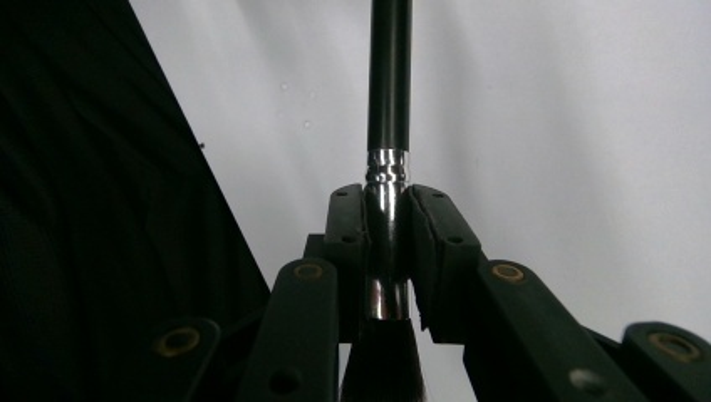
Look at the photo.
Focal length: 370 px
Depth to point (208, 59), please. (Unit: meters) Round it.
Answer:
It's 0.19 m away.
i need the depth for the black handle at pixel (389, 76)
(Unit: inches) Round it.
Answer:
It's about 3 in away.
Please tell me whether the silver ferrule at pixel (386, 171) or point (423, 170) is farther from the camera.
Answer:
That would be point (423, 170).
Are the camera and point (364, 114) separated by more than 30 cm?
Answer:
No.
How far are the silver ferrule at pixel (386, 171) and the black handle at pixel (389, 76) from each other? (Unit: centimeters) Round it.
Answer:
roughly 2 cm
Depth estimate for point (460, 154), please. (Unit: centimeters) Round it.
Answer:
That's 18 cm.
